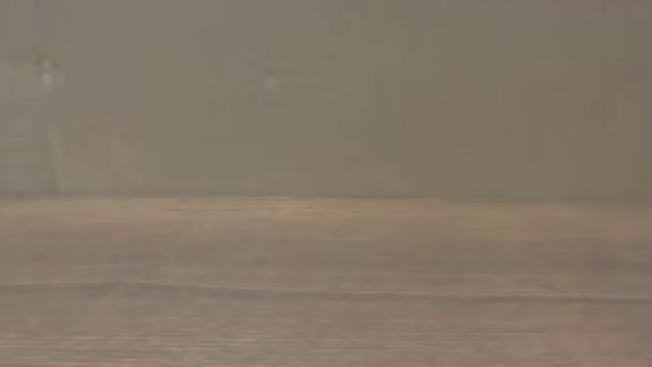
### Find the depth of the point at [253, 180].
about 62.4cm

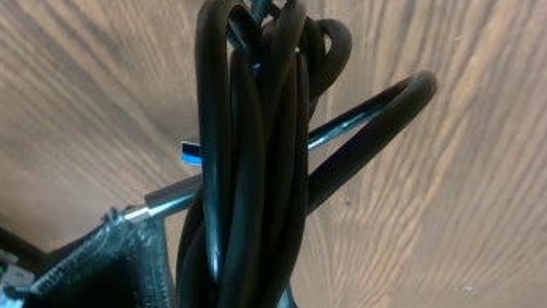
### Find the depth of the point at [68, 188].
about 36.5cm

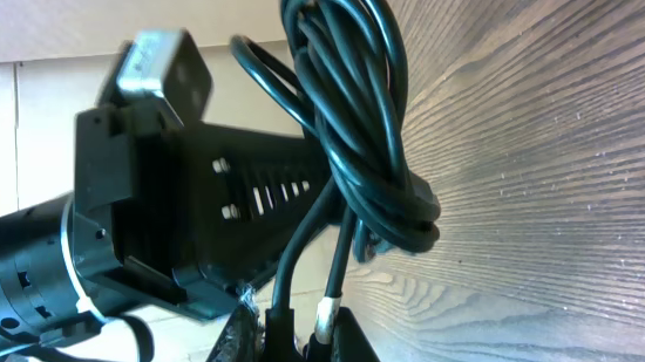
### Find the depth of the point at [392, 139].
about 9.4cm

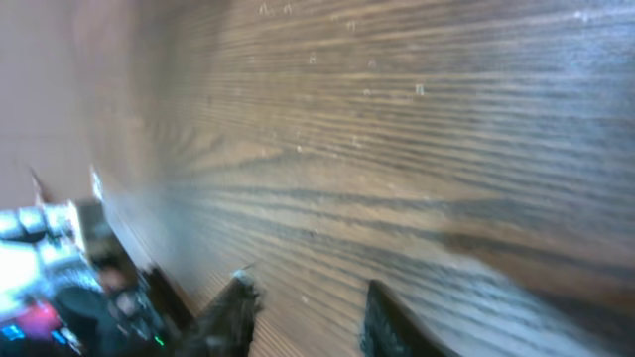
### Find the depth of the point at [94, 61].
about 52.0cm

